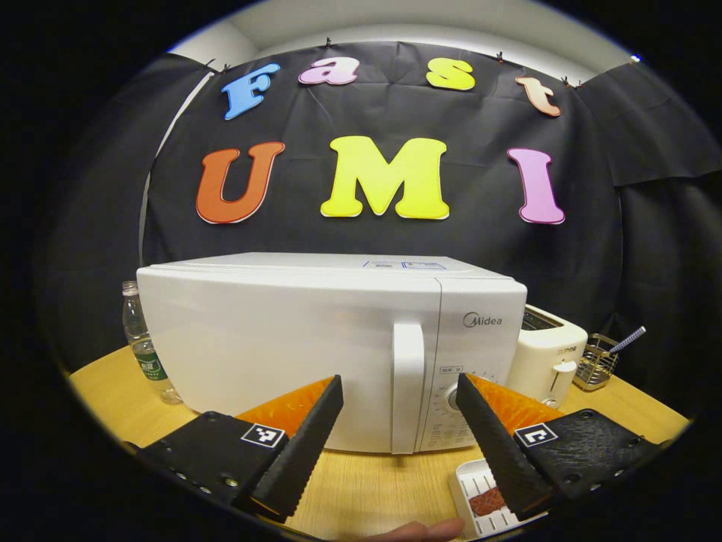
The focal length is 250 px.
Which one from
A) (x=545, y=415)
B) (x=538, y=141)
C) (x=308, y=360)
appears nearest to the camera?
(x=545, y=415)

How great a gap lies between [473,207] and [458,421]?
592 millimetres

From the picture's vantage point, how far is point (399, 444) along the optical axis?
173mm

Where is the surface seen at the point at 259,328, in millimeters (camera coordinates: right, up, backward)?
(-80, -49, -168)

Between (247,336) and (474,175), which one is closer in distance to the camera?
(247,336)

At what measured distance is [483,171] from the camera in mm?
578

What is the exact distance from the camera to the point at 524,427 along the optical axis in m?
0.066

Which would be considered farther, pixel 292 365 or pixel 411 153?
pixel 411 153

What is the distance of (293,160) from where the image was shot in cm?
62.2

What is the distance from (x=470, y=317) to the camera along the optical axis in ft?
0.491

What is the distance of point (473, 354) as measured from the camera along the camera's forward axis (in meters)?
0.153

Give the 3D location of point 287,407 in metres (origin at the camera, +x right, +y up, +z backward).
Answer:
(-0.043, -0.082, -0.106)

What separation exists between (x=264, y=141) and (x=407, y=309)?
2.492 feet

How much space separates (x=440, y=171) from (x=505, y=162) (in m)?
0.214

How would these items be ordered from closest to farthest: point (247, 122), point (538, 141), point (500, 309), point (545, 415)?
point (545, 415)
point (500, 309)
point (538, 141)
point (247, 122)

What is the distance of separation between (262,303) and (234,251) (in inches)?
21.80

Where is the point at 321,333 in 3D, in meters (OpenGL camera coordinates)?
(-0.029, -0.050, -0.163)

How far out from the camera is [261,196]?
24.60 inches

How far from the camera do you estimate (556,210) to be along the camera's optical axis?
0.515m

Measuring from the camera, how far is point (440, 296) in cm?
15.0

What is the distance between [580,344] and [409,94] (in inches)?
35.16

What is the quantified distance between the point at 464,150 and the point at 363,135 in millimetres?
309

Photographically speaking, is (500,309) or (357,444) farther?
(357,444)
